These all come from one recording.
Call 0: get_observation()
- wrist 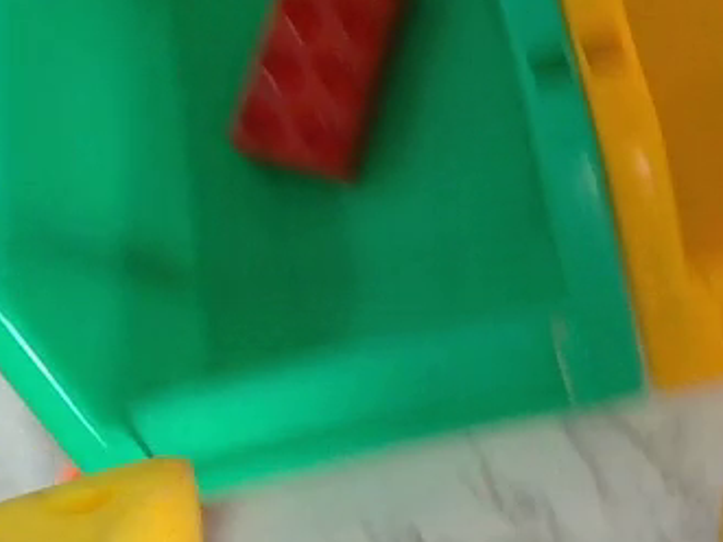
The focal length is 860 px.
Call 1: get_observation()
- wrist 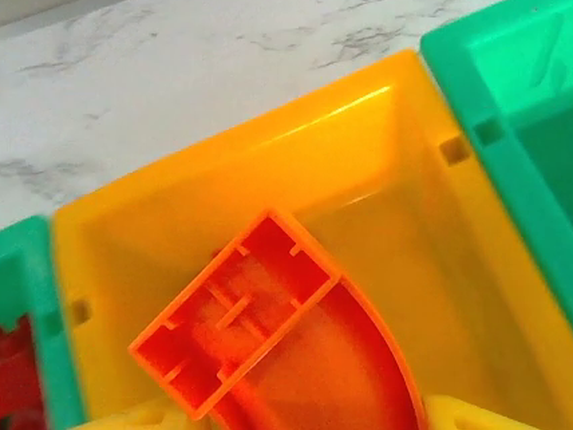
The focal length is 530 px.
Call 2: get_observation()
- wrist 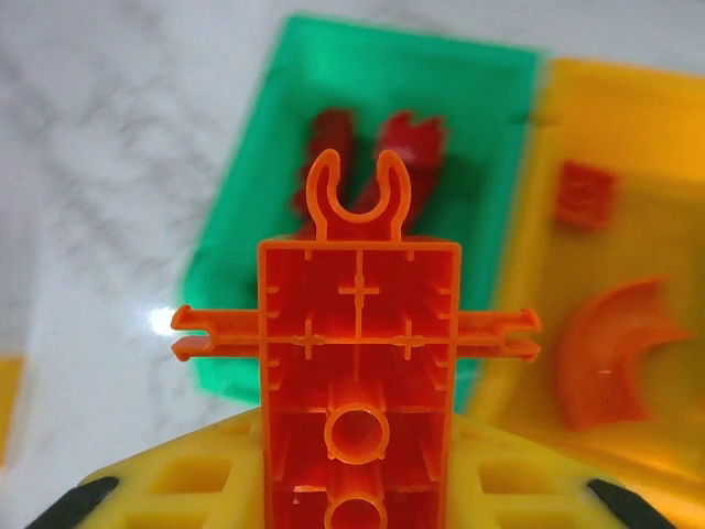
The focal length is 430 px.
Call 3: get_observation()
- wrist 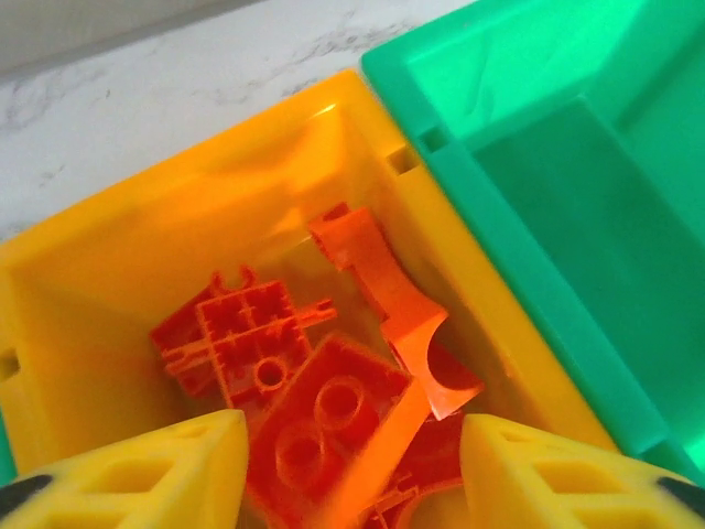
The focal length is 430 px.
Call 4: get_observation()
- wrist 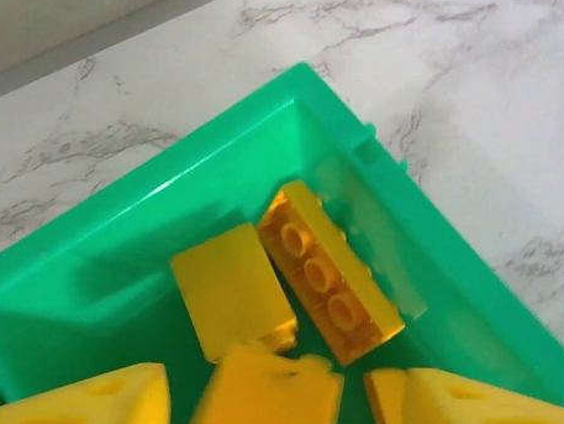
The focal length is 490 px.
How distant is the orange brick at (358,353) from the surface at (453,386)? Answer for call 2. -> about 0.6in
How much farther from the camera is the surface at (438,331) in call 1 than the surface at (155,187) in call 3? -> 3.0in
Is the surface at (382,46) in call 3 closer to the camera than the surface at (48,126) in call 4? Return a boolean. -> true
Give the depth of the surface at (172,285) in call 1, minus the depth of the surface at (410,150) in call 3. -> 3.2in
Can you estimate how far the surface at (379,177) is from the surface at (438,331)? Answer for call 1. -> about 2.5in
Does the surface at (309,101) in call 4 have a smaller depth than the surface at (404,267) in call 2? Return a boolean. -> false
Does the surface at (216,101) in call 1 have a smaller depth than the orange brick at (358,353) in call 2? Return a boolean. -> false
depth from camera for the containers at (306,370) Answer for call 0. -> about 7.2in
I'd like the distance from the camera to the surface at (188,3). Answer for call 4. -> about 10.3in
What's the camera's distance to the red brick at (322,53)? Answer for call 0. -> about 8.6in
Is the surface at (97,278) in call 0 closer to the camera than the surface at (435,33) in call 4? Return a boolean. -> true
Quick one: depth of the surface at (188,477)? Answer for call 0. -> about 3.8in
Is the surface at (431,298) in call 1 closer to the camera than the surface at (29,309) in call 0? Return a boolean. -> false
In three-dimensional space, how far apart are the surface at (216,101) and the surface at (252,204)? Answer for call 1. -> about 3.6in
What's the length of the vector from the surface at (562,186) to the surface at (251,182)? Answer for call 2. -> about 6.3in
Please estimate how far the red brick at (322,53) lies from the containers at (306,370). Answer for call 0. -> about 3.3in
